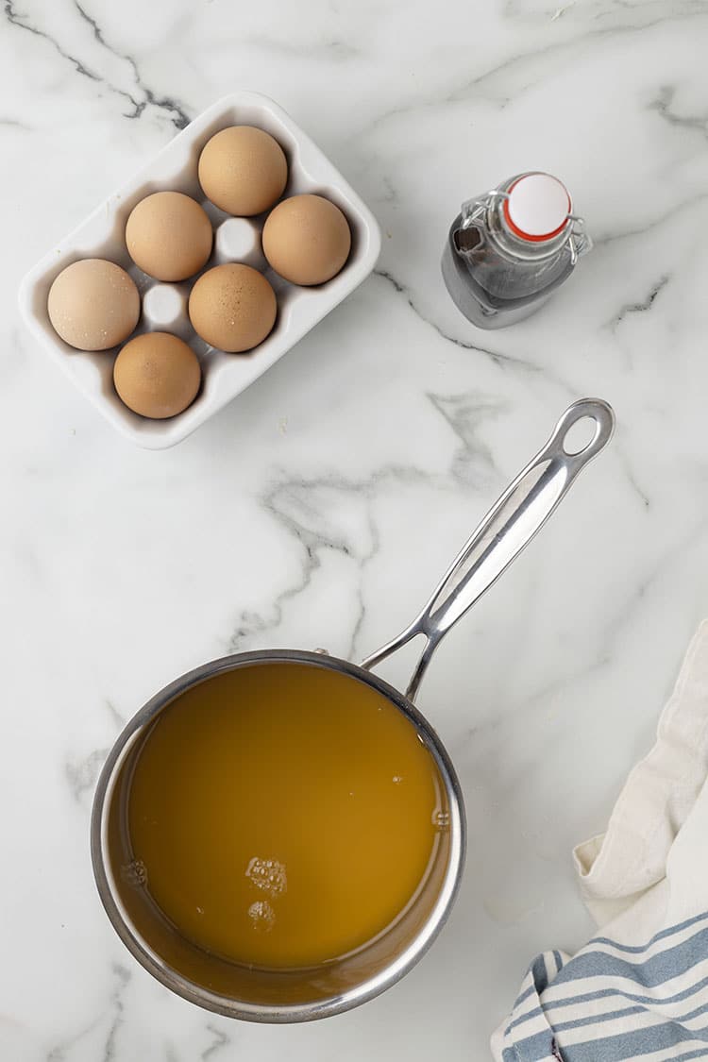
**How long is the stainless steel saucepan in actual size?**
33.2 centimeters

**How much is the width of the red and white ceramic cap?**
2.8 centimeters

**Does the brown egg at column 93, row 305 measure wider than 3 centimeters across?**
yes

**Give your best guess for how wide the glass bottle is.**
5.9 centimeters

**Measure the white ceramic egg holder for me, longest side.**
16.2 centimeters

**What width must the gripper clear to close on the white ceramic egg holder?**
11.0 centimeters

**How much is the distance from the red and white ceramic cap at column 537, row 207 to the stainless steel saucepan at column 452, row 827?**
27.5 centimeters

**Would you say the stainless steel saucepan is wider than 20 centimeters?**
no

